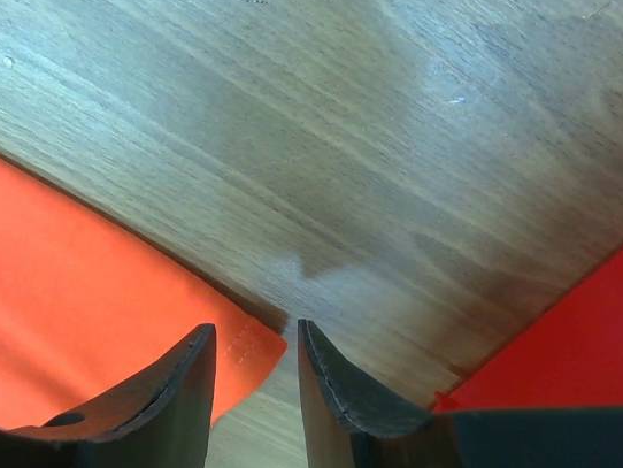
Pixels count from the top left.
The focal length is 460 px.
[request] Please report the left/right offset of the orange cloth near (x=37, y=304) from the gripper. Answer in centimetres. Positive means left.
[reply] +9.0
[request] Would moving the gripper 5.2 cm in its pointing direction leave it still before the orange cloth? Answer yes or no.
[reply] No
